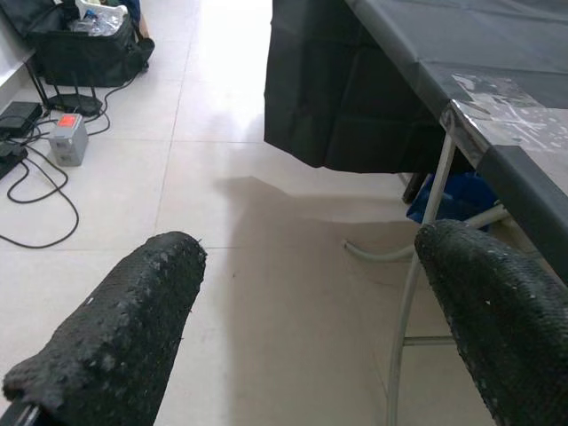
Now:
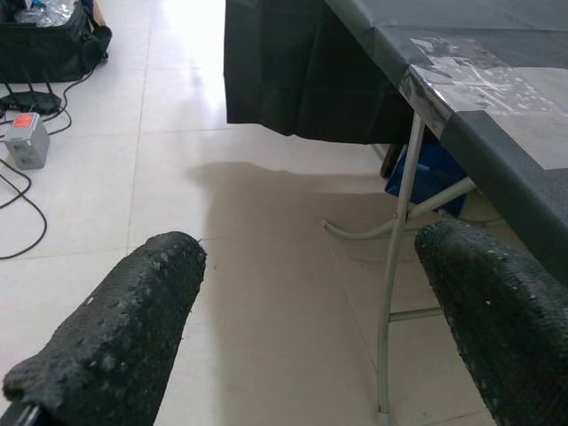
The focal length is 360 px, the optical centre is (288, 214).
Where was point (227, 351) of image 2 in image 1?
[240, 359]
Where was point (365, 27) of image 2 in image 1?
[409, 61]
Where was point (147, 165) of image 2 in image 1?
[177, 171]
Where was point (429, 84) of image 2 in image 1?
[468, 119]
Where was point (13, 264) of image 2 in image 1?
[44, 254]
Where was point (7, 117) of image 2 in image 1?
[52, 116]
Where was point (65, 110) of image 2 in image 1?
[105, 113]
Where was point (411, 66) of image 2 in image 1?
[452, 100]
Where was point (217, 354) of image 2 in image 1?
[230, 361]
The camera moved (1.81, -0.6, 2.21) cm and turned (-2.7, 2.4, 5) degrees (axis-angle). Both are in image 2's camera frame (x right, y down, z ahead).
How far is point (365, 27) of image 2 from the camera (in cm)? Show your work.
Match in image 1: (409, 61)
Lens distortion: small
Without the rotation = (409, 61) rotated by (2.7, -2.4, -5) degrees = (380, 33)
Parallax in x = 380 − 365 = 15 px
Pixels from centre = 380 − 288 = 92 px
Depth = (focal length × move right − pixels from centre × move ahead) / parallax = (360 × 1.81 − 92 × 2.21) / 15 = (651.6 − 203.32) / 15 = 448.28 / 15 = 29.9 cm
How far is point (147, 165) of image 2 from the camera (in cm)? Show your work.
Match in image 1: (177, 171)
Lens distortion: small
Without the rotation = (177, 171) rotated by (2.7, -2.4, -5) degrees = (155, 164)
Parallax in x = 155 − 147 = 8 px, too small to triangulate
Estimated depth ≈ 115.0 cm
